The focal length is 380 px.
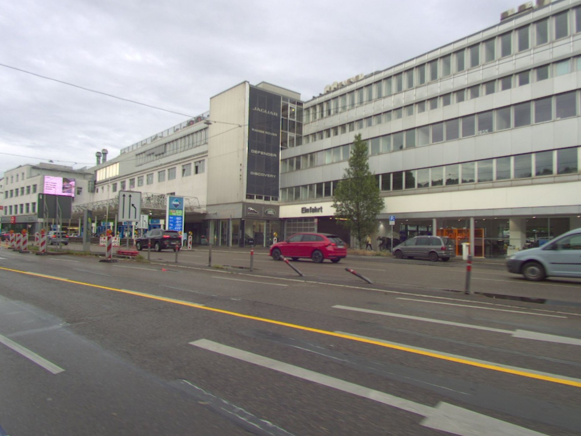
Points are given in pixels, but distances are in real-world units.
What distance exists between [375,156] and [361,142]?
306 cm

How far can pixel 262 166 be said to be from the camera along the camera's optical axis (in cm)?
4598

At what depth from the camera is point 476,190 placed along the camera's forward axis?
2884cm

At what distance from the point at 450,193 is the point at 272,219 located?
2177cm

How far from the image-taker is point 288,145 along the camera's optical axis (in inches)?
1912

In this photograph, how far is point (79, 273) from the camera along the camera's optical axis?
12.9 m

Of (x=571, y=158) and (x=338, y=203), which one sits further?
(x=338, y=203)

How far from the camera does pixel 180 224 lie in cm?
4243

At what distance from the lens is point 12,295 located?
828cm

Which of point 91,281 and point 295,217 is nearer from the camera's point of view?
point 91,281

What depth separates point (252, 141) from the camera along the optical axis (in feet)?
147

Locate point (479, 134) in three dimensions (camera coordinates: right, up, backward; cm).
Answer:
(1421, 614, -2939)

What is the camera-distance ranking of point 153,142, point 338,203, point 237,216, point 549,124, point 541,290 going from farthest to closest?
1. point 153,142
2. point 237,216
3. point 338,203
4. point 549,124
5. point 541,290

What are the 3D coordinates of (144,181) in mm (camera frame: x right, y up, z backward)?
(-25673, 6214, -65690)

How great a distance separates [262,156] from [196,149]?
1225cm

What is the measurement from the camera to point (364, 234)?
33274 millimetres

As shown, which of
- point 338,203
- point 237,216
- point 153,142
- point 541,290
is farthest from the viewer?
point 153,142

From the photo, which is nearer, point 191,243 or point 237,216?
point 191,243

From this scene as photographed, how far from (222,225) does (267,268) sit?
128 ft

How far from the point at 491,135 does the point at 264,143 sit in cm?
2528

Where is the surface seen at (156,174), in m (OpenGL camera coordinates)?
(-22.30, 7.04, -62.21)

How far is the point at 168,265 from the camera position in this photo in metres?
16.7

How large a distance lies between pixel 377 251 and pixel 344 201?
9489 mm
